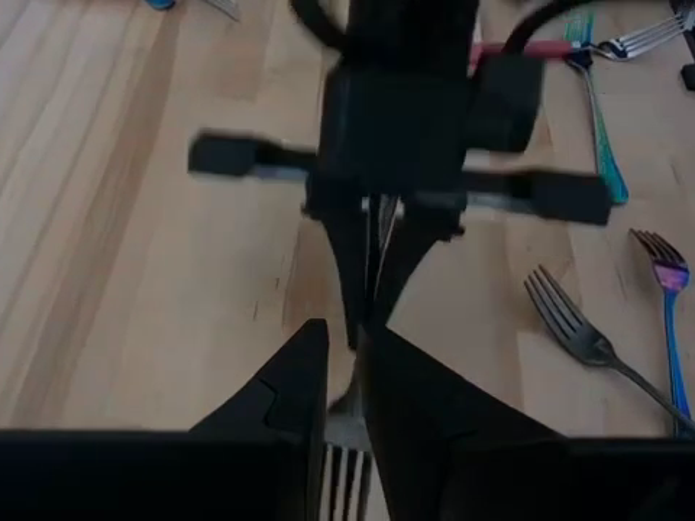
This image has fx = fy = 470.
lens-to-spot at (77, 138) distance = 317 mm
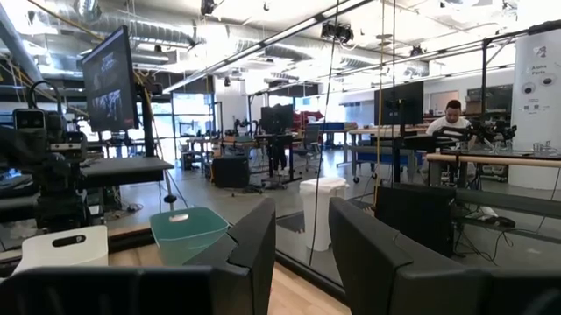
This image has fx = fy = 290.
lens-to-spot at (297, 47) distance = 5233 mm
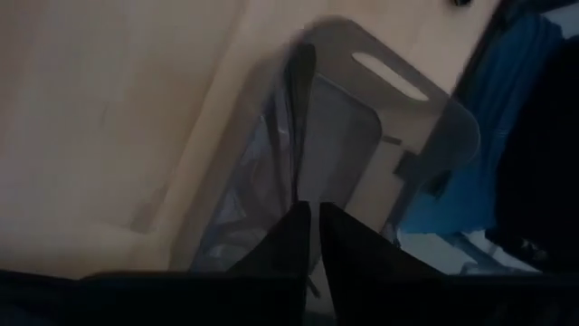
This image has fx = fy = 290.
lens-to-spot at (85, 179) distance = 185 mm
